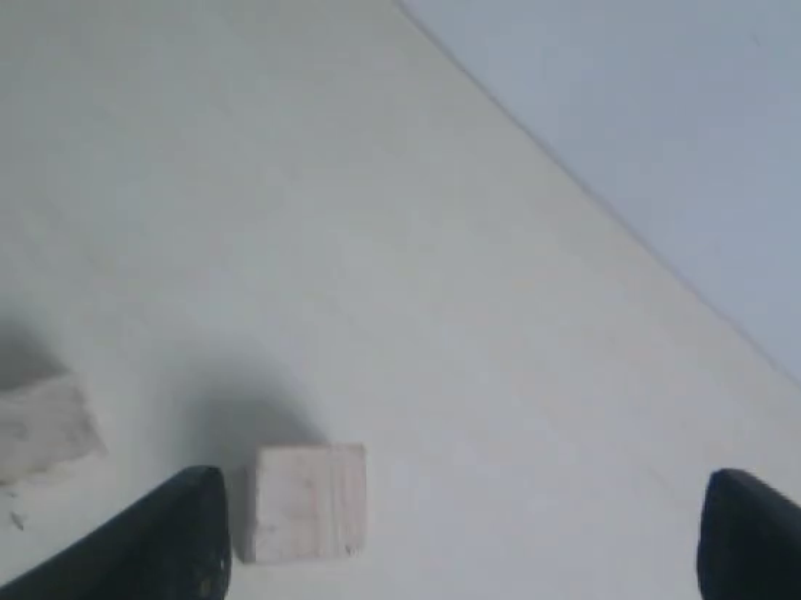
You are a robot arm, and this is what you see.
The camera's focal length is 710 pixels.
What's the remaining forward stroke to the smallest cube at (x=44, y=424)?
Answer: Approximately 17.1 centimeters
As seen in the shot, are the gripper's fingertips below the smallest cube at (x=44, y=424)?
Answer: Yes
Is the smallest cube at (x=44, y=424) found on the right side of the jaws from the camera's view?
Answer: No
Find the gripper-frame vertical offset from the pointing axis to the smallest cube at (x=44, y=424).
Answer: 7.7 centimeters down
